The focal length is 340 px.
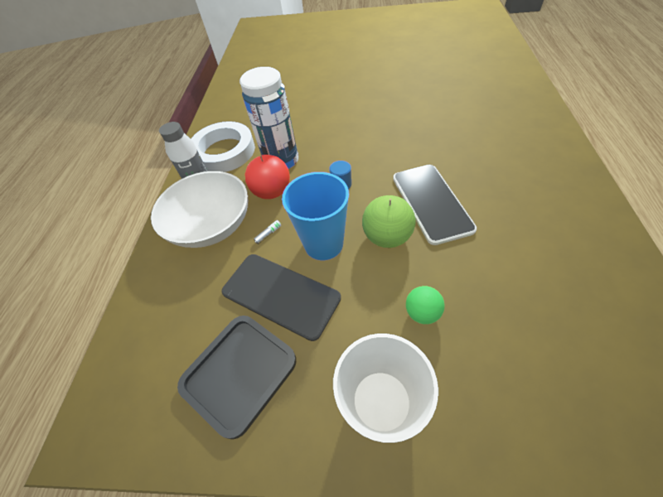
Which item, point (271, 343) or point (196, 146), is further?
point (196, 146)

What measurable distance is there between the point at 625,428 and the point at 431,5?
1009 millimetres

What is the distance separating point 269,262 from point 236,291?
0.056 m

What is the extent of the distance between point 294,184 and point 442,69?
50.7cm

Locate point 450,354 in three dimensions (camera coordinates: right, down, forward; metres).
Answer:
(0.131, 0.117, 0.368)

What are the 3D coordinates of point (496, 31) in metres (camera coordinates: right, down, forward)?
(0.386, -0.511, 0.787)

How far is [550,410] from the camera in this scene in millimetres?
330

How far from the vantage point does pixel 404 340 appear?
0.305 meters

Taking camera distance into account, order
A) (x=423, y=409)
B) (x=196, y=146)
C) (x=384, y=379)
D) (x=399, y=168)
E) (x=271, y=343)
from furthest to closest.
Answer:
1. (x=196, y=146)
2. (x=399, y=168)
3. (x=271, y=343)
4. (x=384, y=379)
5. (x=423, y=409)

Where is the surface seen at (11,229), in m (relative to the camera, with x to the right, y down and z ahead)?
(-1.465, -0.085, 1.534)

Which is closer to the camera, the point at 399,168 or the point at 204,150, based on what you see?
the point at 399,168

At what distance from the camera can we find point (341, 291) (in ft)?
1.395

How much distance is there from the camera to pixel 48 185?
5.570 ft

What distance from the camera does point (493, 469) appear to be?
30.6cm

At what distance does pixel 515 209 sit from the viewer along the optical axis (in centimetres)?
47.8

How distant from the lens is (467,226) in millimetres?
457

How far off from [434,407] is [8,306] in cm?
167.5

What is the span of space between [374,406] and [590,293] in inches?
11.35

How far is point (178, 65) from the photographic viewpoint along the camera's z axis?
2.342m

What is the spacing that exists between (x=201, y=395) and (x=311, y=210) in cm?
25.4

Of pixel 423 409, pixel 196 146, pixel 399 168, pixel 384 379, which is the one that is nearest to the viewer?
pixel 423 409

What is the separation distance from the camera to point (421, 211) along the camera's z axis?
0.479 meters

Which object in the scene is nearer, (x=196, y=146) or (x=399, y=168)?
(x=399, y=168)
